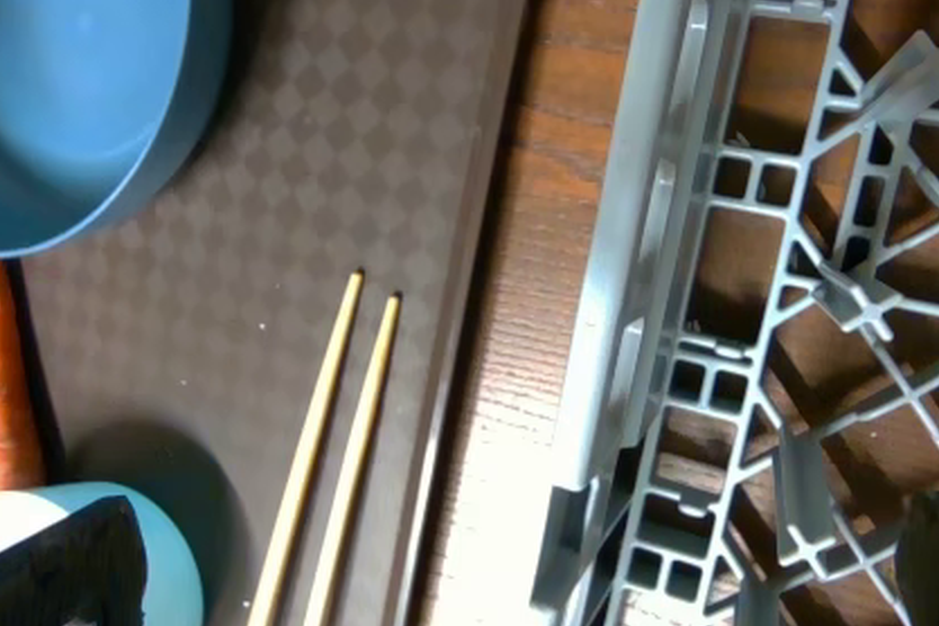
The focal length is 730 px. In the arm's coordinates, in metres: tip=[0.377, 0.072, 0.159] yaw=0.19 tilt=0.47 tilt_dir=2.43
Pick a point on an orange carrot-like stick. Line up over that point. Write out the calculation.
Orange carrot-like stick: pixel (1, 431)
Spot straight below the gripper: (653, 387)
Error right in the image: about -0.306 m
Error up in the image: about -0.049 m
Image right, in the arm's axes = (cos(yaw), sin(yaw)) = (cos(0.19), sin(0.19)) = (0.982, 0.189)
Image up, in the arm's axes = (-sin(yaw), cos(yaw)) = (-0.189, 0.982)
Move = error right * image right + error up * image up = -0.306 * (0.982, 0.189) + (-0.049) * (-0.189, 0.982) = (-0.291, -0.106) m
Target = tip + move = (0.377, 0.072) + (-0.291, -0.106) = (0.086, -0.034) m
Length of the move = sqrt((-0.291)^2 + (-0.106)^2) = 0.310 m
Lined up before moving (within 0.02 m)? 0.310 >= 0.02, so no
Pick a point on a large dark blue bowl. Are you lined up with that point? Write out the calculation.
Large dark blue bowl: pixel (21, 3)
Spot straight below the gripper: (653, 387)
Error right in the image: about -0.294 m
Error up in the image: about 0.147 m
Image right, in the arm's axes = (cos(yaw), sin(yaw)) = (cos(0.19), sin(0.19)) = (0.982, 0.189)
Image up, in the arm's axes = (-sin(yaw), cos(yaw)) = (-0.189, 0.982)
Move = error right * image right + error up * image up = -0.294 * (0.982, 0.189) + 0.147 * (-0.189, 0.982) = (-0.316, 0.089) m
Target = tip + move = (0.377, 0.072) + (-0.316, 0.089) = (0.061, 0.161) m
Length of the move = sqrt((-0.316)^2 + 0.089^2) = 0.328 m
Lined up (within 0.02 m)? 0.328 >= 0.02, so no
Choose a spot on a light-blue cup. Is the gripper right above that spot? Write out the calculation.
Light-blue cup: pixel (5, 516)
Spot straight below the gripper: (653, 387)
Error right in the image: about -0.254 m
Error up in the image: about -0.069 m
Image right, in the arm's axes = (cos(yaw), sin(yaw)) = (cos(0.19), sin(0.19)) = (0.982, 0.189)
Image up, in the arm's axes = (-sin(yaw), cos(yaw)) = (-0.189, 0.982)
Move = error right * image right + error up * image up = -0.254 * (0.982, 0.189) + (-0.069) * (-0.189, 0.982) = (-0.236, -0.116) m
Target = tip + move = (0.377, 0.072) + (-0.236, -0.116) = (0.141, -0.044) m
Length of the move = sqrt((-0.236)^2 + (-0.116)^2) = 0.263 m
Lined up (within 0.02 m)? 0.263 >= 0.02, so no
